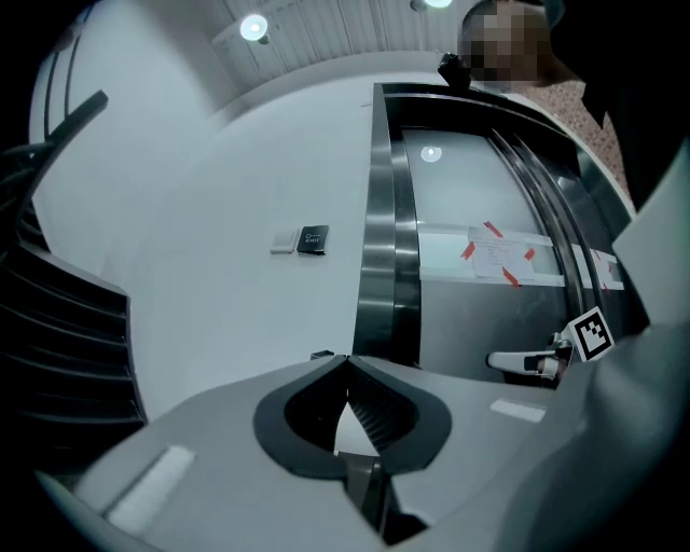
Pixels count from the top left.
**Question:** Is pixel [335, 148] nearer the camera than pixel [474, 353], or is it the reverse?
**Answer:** pixel [474, 353]

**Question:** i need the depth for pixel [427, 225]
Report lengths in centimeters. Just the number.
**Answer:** 60.7

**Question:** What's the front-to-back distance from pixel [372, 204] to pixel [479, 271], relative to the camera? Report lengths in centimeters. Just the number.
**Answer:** 8.0

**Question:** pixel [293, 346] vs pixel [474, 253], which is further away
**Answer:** pixel [474, 253]

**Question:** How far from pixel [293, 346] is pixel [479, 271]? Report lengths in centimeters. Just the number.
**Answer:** 66.0

